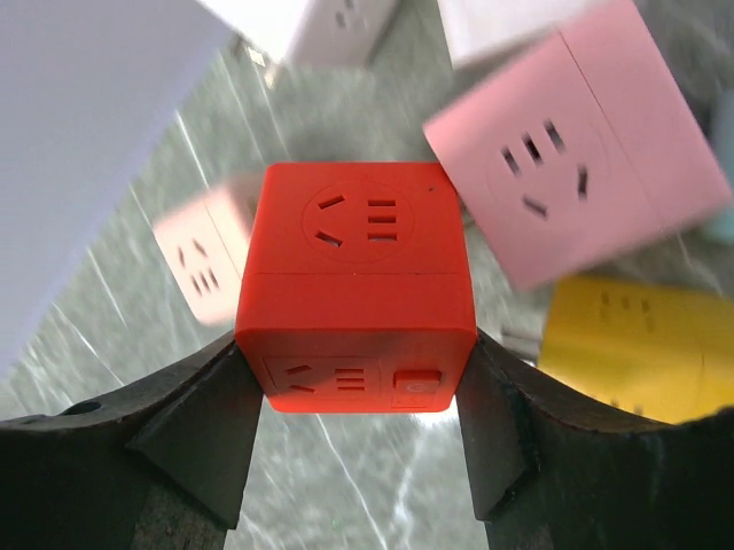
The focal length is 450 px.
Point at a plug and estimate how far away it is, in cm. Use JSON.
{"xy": [577, 159], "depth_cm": 11.8}
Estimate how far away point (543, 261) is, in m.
0.129
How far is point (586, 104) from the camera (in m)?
0.113
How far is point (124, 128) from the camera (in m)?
0.242
